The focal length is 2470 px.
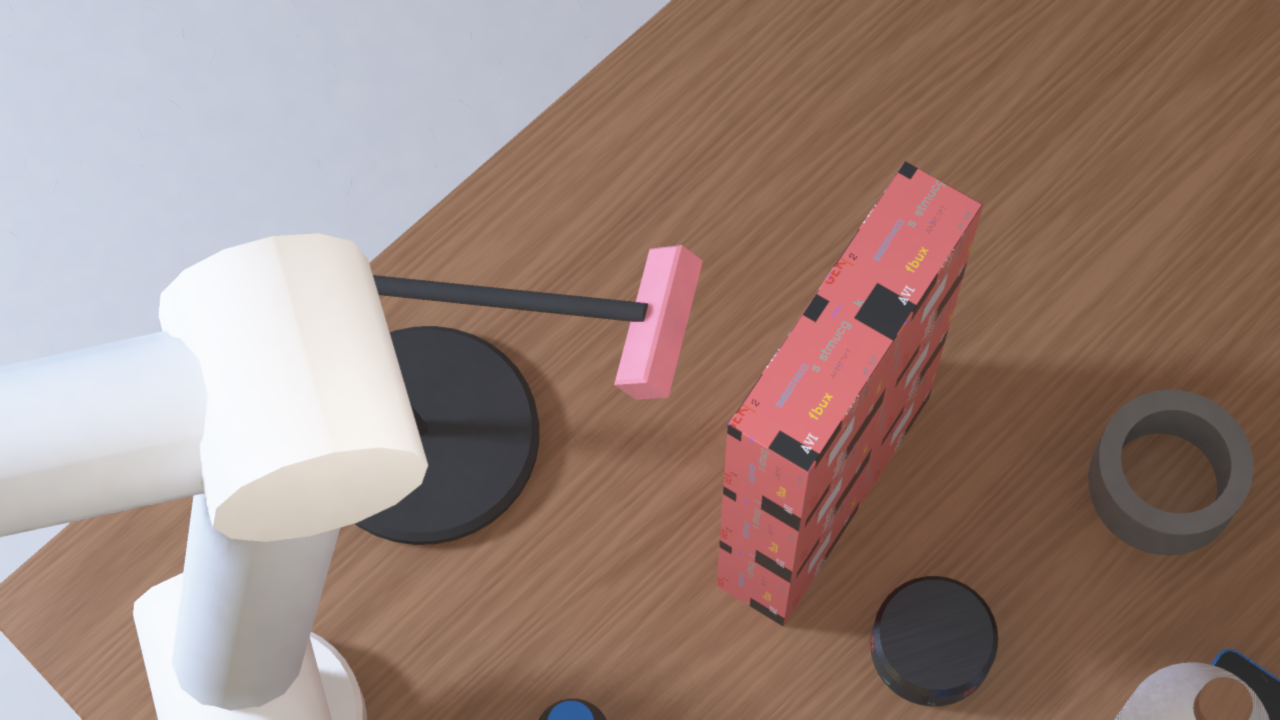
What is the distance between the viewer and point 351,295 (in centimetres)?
115.2

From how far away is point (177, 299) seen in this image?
3.777ft

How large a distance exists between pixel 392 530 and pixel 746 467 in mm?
353

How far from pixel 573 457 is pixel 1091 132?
1.523ft

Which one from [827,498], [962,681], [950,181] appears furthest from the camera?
[950,181]

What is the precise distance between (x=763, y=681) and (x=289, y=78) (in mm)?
1372

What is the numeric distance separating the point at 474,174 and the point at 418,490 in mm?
258

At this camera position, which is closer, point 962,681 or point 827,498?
point 827,498

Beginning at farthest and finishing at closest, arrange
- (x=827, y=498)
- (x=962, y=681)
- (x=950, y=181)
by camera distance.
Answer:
(x=950, y=181) > (x=962, y=681) > (x=827, y=498)

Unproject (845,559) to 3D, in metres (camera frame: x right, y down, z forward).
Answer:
(0.144, 0.140, 1.730)

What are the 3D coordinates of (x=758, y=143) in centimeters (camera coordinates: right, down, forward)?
(8.9, -16.2, 185.2)

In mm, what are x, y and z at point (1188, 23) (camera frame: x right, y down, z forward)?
(419, -257, 1886)

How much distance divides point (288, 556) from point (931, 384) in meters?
0.618

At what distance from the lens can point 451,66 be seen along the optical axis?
2.861m

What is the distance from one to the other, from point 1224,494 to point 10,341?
1.520m

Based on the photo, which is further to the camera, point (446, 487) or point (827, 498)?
point (446, 487)

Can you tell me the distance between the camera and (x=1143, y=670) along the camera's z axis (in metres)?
1.699

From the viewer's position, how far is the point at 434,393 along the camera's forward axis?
5.774ft

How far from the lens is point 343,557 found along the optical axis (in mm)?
1734

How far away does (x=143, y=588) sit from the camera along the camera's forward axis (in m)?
1.727

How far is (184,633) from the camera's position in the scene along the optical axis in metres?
1.426

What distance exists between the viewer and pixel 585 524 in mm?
1741
